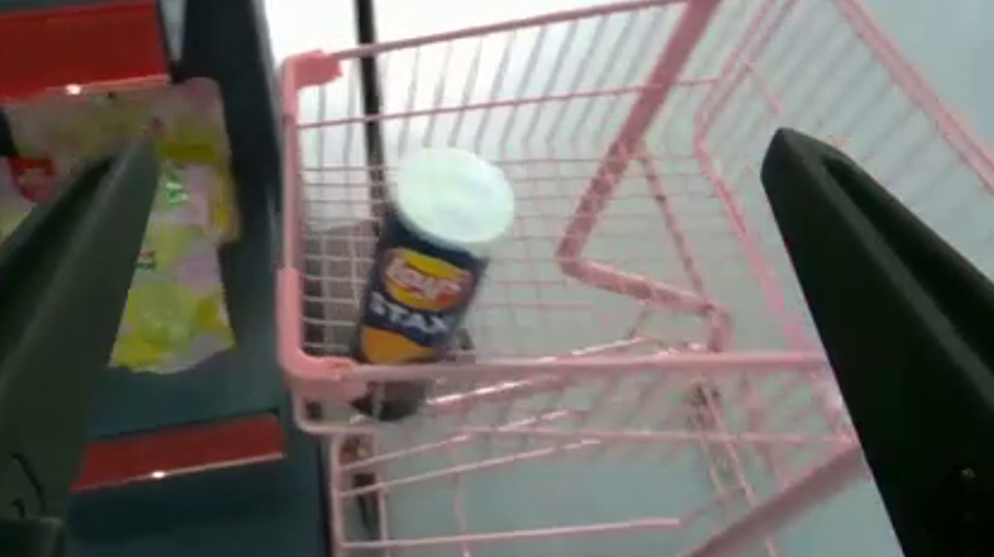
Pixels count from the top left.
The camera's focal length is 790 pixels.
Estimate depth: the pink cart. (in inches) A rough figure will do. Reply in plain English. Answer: Roughly 45 inches.
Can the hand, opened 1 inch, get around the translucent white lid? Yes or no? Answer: No
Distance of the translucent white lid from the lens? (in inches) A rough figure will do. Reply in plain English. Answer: The depth is 17 inches.
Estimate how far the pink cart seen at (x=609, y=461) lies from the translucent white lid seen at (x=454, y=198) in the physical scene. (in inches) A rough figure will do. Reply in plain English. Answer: I get 34 inches.
